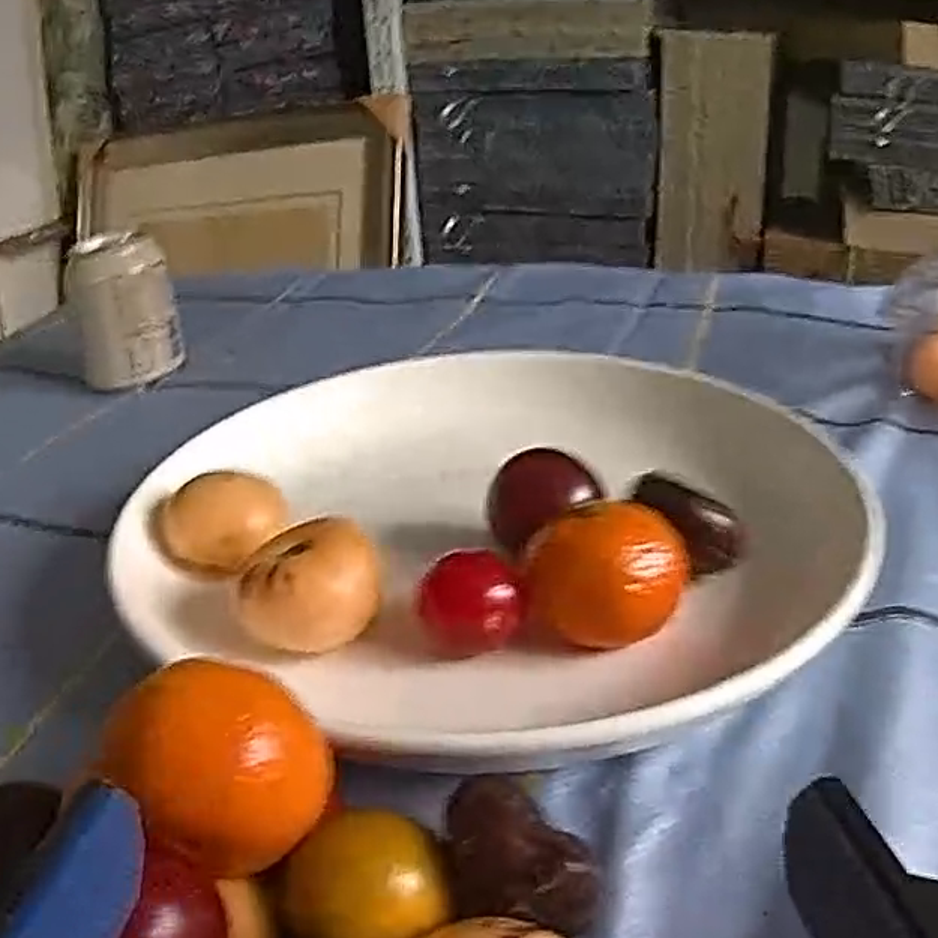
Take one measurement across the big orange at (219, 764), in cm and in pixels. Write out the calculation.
Physical size ≈ 4.4 cm
Endpoints: (143, 682), (294, 845)
Size in the image = √((294 − 143)² + (845 − 682)²) = 222 px
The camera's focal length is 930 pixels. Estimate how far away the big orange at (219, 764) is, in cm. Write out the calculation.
Depth = focal length × physical size ÷ size in the image = 930 × 4.4 ÷ 222 = 18.4 cm
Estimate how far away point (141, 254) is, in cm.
50.3
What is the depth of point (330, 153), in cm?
134.0
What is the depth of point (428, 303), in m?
0.617
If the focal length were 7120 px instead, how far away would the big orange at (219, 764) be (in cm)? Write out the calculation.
Depth = focal length × physical size ÷ size in the image = 7120 × 4.4 ÷ 222 = 141.1 cm
